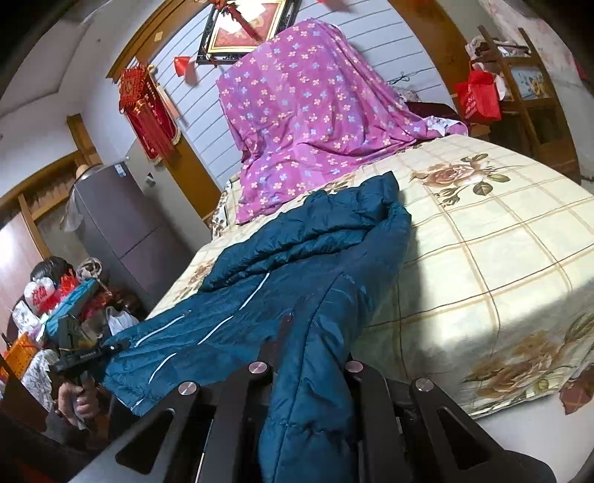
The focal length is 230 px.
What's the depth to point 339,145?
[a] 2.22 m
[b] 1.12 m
[b] 1.12 m
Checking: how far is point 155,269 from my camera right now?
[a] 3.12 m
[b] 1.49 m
[b] 1.49 m
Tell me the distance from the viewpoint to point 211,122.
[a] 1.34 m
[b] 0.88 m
[a] 1.34 m
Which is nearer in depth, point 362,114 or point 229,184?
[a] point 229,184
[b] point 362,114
[b] point 362,114
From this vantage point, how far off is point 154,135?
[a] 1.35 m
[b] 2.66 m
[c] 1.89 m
[a] 1.35 m
